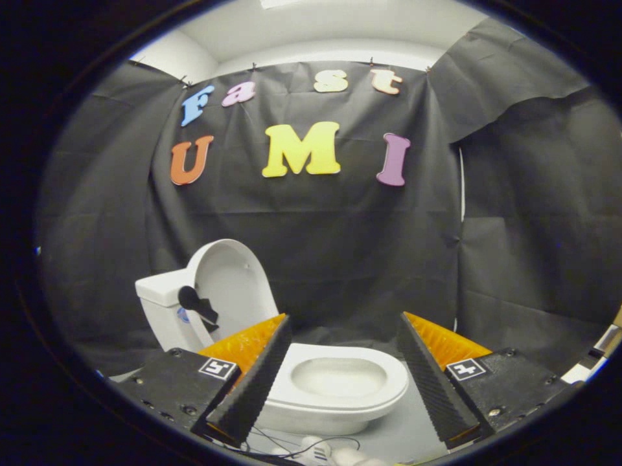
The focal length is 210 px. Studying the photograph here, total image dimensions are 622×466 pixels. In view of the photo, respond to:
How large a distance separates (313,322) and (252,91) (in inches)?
67.25

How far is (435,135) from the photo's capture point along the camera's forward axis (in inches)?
33.14

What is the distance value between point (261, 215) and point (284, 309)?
0.61m

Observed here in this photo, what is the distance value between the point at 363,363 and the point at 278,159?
1072mm

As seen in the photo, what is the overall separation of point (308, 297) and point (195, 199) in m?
0.93

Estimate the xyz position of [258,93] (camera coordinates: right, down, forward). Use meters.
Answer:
(-0.399, -1.019, 1.011)

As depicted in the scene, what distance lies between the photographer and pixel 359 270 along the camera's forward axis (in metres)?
1.06

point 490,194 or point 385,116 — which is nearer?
point 490,194

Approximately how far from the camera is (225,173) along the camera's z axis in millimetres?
1073

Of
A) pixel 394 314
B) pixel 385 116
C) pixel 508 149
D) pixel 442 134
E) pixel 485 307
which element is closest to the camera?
pixel 508 149

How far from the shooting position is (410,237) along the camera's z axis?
3.204ft

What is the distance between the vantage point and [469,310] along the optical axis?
2.400 feet

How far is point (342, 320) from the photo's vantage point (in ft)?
3.63

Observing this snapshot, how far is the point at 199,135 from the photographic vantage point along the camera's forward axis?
42.16 inches

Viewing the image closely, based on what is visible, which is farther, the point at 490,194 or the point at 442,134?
the point at 442,134

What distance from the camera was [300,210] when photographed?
1.04 meters

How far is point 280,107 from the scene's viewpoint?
3.289 ft

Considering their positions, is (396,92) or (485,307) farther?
(396,92)

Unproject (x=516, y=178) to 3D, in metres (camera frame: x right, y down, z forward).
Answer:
(0.734, -0.246, 0.452)

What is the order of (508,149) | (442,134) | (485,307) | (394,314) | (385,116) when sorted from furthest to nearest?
(394,314), (385,116), (442,134), (485,307), (508,149)

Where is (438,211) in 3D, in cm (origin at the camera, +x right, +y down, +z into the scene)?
(62.3, -12.4, 89.0)

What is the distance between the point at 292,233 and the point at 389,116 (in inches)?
35.79

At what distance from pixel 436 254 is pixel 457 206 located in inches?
11.99
